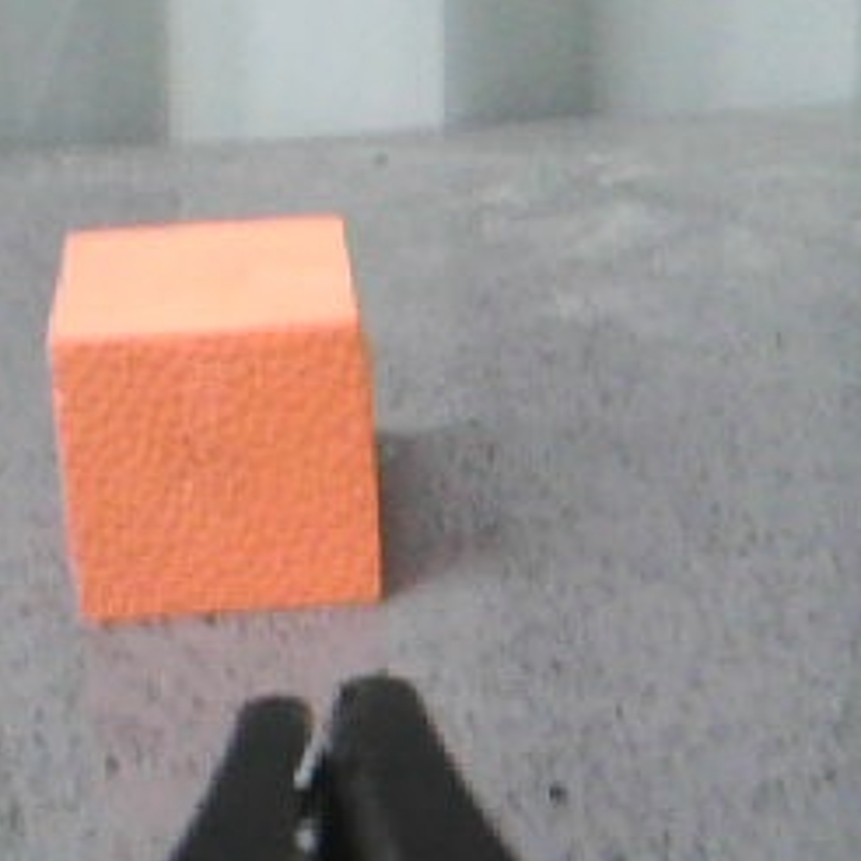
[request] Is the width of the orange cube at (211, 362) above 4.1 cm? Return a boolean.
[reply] True
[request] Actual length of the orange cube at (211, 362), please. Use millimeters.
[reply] Approx. 81 mm
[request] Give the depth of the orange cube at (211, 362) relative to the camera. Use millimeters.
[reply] Approx. 315 mm
